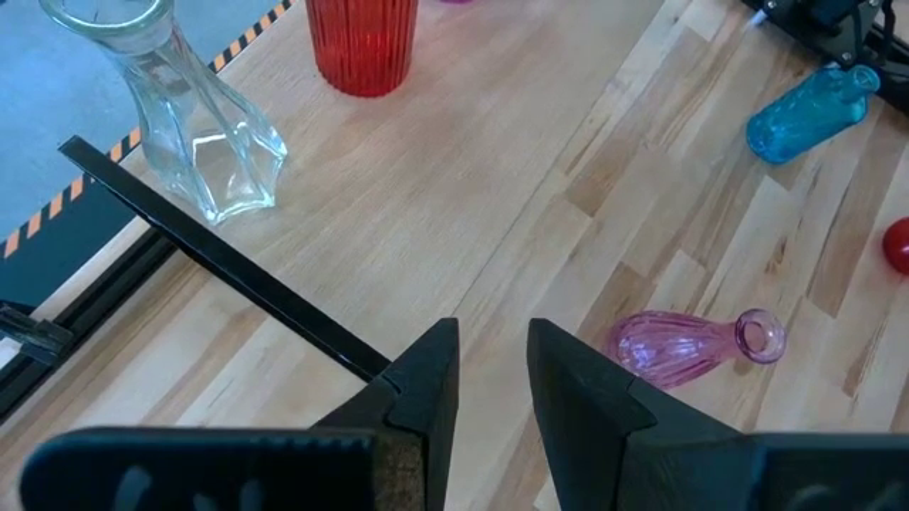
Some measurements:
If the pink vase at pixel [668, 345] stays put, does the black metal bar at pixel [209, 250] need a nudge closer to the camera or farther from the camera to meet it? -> Farther.
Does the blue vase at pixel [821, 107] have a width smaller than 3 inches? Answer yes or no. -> Yes.
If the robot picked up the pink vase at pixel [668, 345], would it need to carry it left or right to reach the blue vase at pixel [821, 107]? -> Right.
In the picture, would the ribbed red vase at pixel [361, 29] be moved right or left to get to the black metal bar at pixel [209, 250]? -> Left.
